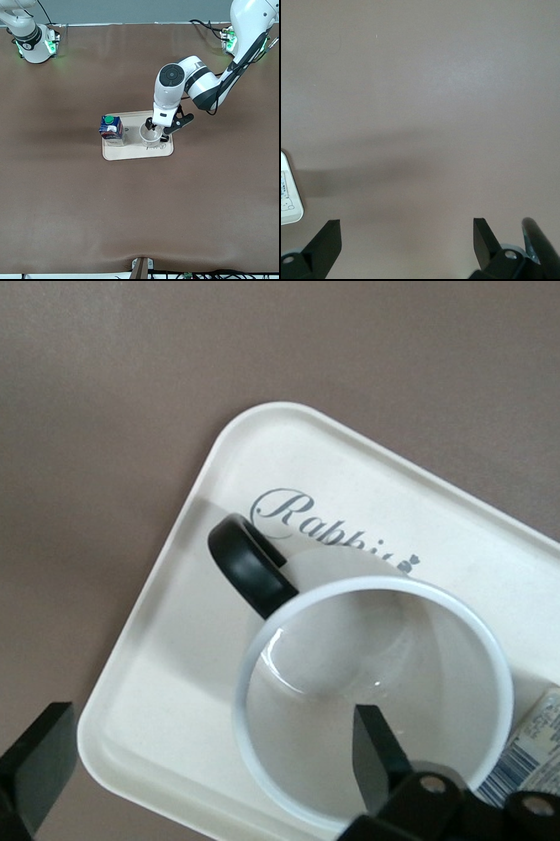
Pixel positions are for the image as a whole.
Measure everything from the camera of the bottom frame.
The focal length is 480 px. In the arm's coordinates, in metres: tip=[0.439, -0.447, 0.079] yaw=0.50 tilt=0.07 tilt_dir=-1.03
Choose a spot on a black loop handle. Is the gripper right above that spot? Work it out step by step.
Black loop handle: pixel (247, 560)
Where the gripper would land: (224, 648)
Error right in the picture ≈ 0.012 m
Error up in the picture ≈ 0.057 m
Picture right, in the arm's axes = (cos(yaw), sin(yaw)) = (cos(0.50), sin(0.50)) = (0.878, 0.479)
Picture up, in the arm's axes = (-sin(yaw), cos(yaw)) = (-0.479, 0.878)
Move = error right × picture right + error up × picture up = 0.012 × (0.878, 0.479) + 0.057 × (-0.479, 0.878) = (-0.017, 0.056) m
Goal = tip + move = (0.439, -0.447) + (-0.017, 0.056) = (0.422, -0.391) m
Distance to move = √((-0.017)² + 0.056²) = 0.059 m
Lined up (within 0.02 m)? 0.059 ≥ 0.02, so no
